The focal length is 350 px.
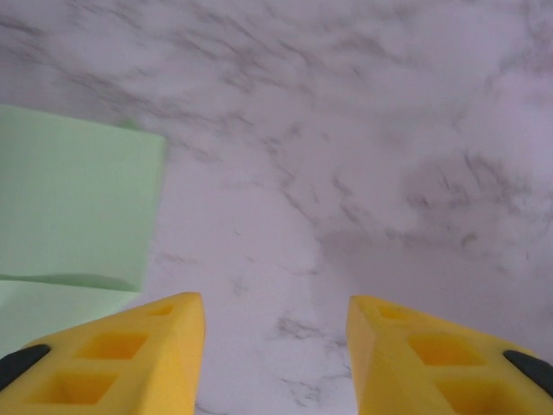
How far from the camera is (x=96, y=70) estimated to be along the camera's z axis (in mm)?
230

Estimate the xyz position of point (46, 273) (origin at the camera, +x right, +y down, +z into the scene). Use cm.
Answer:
(-14.5, 4.1, 21.8)

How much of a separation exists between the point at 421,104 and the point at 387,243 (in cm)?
10.5

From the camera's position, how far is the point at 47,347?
0.06 m

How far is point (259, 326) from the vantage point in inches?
9.17

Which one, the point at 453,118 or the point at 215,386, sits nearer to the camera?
the point at 215,386

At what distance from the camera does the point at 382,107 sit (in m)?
0.25

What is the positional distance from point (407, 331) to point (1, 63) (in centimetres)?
28.1

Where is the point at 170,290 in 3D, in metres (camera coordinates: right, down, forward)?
(-0.069, 0.053, 0.227)

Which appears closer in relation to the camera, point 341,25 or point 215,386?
point 215,386

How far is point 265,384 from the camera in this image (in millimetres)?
231

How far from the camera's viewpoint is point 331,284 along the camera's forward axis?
0.790ft

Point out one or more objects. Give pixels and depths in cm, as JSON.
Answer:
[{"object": "marble table", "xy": [390, 122], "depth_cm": 25.4}]

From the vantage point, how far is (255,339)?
0.23 metres

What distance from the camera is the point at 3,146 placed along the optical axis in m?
0.22

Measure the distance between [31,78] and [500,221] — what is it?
0.34 meters

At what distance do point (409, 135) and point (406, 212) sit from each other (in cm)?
5.6
